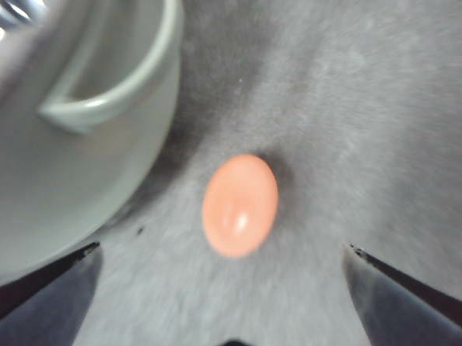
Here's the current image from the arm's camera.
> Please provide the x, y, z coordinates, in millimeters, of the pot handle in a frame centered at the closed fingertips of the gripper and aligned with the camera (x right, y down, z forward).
-54, -50, -10
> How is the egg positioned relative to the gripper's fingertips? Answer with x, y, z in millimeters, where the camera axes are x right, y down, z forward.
6, -17, 59
